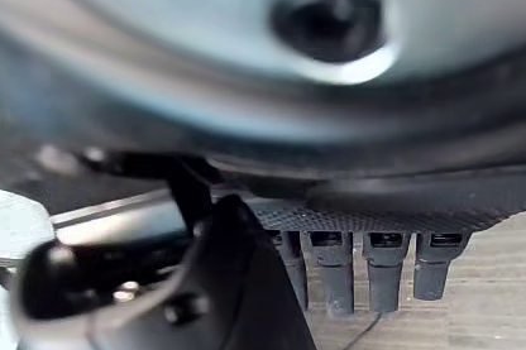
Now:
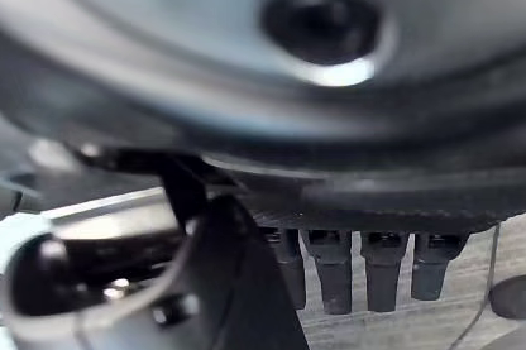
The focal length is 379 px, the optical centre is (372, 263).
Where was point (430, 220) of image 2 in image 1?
on the gripper
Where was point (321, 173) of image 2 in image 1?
on the gripper
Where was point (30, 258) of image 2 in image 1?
on the gripper
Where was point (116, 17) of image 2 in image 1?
on the gripper
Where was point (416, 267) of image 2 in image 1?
on the gripper
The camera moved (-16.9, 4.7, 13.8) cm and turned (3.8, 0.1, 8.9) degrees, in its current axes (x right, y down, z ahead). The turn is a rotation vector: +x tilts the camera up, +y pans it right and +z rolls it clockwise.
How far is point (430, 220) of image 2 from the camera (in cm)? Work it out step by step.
Match in image 1: it moves with the camera, so can't triangulate
Depth by eye ≈ 9.0 cm
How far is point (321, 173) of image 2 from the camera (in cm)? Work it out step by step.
Match in image 1: it moves with the camera, so can't triangulate
Depth by eye ≈ 6.1 cm
